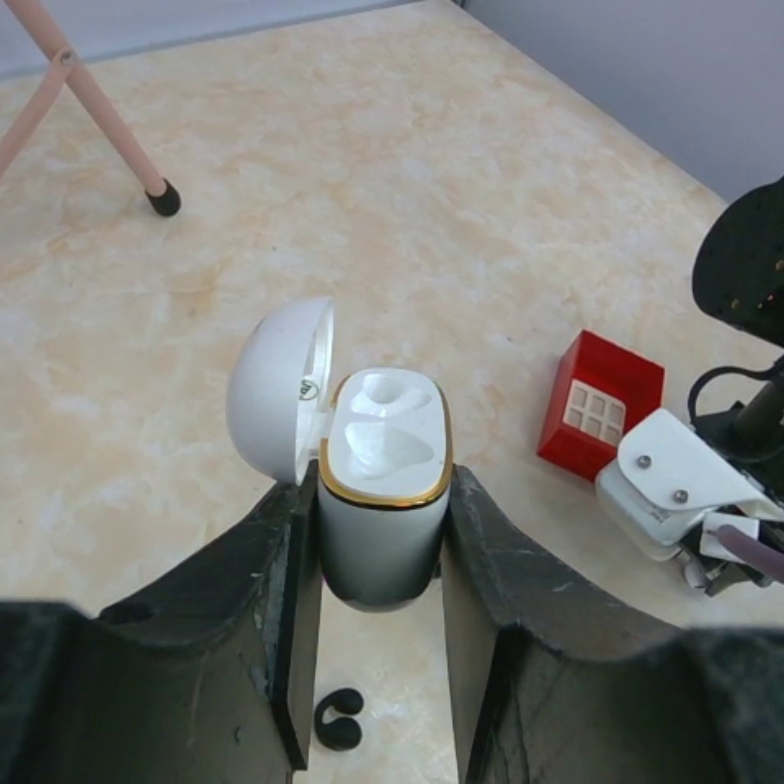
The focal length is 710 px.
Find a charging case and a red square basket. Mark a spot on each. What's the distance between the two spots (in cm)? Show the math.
Charging case: at (374, 428), depth ~ 12.1 cm
Red square basket: at (605, 396), depth ~ 50.1 cm
Difference across the image ~ 16.1 cm
Depth difference = 50.1 - 12.1 = 38.0 cm
Total distance = sqrt(difference across the image**2 + depth difference**2) = sqrt(16.1**2 + 38.0**2) = 41.3 cm
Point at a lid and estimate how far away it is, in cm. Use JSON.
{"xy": [278, 396], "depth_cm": 11.5}
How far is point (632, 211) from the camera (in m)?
0.665
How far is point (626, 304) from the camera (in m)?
0.575
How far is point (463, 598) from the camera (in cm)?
9.6
